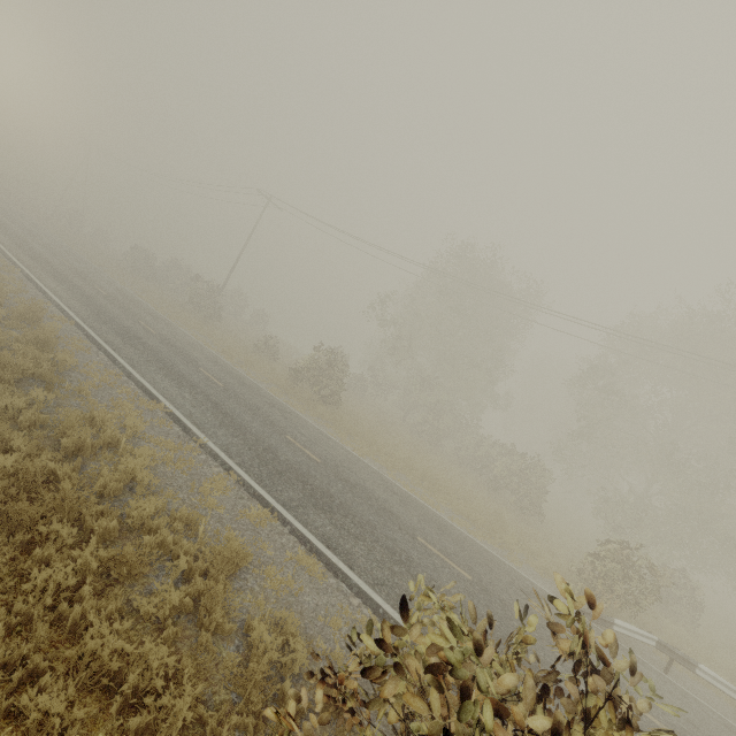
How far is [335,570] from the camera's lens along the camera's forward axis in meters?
7.82

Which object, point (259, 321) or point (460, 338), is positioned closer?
point (460, 338)

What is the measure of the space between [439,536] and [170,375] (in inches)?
440

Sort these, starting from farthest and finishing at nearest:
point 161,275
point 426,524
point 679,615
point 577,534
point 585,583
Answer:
point 161,275
point 577,534
point 679,615
point 585,583
point 426,524

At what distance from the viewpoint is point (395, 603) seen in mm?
7617

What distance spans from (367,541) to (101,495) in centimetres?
589

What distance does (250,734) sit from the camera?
14.0 ft

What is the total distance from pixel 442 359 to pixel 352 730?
27349mm

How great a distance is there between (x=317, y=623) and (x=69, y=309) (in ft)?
54.0

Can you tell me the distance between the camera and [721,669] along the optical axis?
13.6 meters

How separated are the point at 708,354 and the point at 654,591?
45.8 ft

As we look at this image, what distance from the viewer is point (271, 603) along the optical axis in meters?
6.22

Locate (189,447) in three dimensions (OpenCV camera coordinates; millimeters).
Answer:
(-4670, 2087, 9609)

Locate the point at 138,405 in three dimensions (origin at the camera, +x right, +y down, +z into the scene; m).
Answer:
(-6.64, 1.08, 10.65)

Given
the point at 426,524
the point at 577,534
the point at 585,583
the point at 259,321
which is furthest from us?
the point at 259,321

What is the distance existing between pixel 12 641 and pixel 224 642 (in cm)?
238

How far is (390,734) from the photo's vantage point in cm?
511

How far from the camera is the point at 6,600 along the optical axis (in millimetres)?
4516

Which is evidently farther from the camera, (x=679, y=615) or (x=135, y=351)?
(x=679, y=615)

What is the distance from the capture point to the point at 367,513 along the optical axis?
10.8 meters

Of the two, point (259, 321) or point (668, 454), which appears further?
point (259, 321)

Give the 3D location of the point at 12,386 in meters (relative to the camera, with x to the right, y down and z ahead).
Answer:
(-8.19, 0.44, 8.47)
